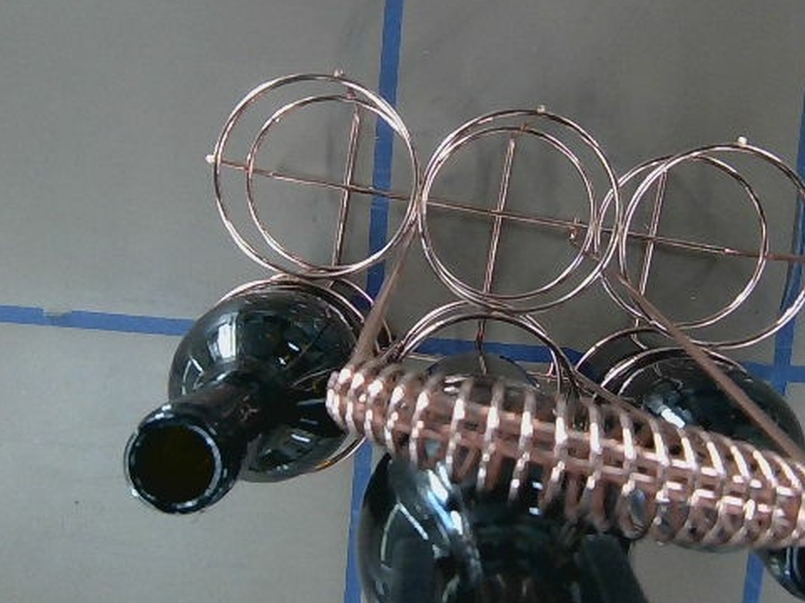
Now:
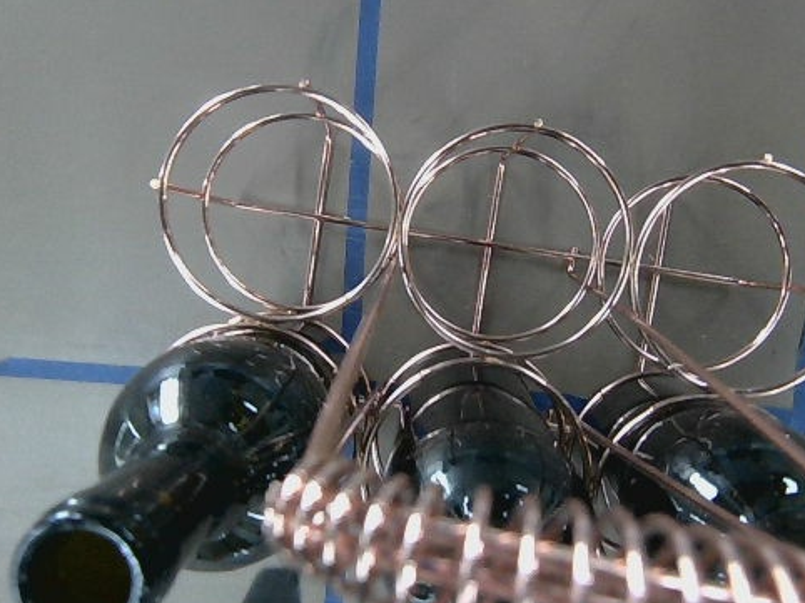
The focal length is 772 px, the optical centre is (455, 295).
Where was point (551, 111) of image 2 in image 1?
[556, 93]
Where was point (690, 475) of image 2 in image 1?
[662, 410]
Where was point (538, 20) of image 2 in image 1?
[546, 10]
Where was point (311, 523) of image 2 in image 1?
[357, 400]
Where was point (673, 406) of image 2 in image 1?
[656, 355]
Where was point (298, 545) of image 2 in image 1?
[349, 414]
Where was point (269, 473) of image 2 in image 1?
[310, 401]
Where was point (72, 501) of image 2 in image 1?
[165, 407]
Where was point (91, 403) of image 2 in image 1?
[145, 351]
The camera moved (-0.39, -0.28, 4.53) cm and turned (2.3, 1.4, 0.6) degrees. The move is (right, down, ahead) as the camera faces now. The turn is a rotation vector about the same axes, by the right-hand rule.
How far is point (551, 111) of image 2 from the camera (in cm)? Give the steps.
In image 1: (556, 93)
Lens distortion: small
Corrected for the turn = (556, 93) rotated by (-2.3, -1.4, -0.6) degrees = (534, 125)
Disparity in x = 534 - 551 = -17 px
Pixels from centre = 534 - 455 = 79 px
Depth = (focal length · move right - pixels from centre · move ahead) / disparity = (772 · (-0.39) - 79 · 4.53) / (-17) = (-301.08 - 357.87) / (-17) = -658.95 / (-17) = 38.8 cm
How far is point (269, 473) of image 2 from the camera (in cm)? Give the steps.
In image 1: (310, 401)
Lens distortion: small
Corrected for the turn = (310, 401) rotated by (-2.3, -1.4, -0.6) degrees = (291, 435)
Disparity in y = 435 - 473 = -38 px
Pixels from centre = 435 - 295 = 140 px
Depth = (focal length · move down - pixels from centre · move ahead) / disparity = (772 · (-0.28) - 140 · 4.53) / (-38) = (-216.16 - 634.2) / (-38) = -850.36 / (-38) = 22.4 cm
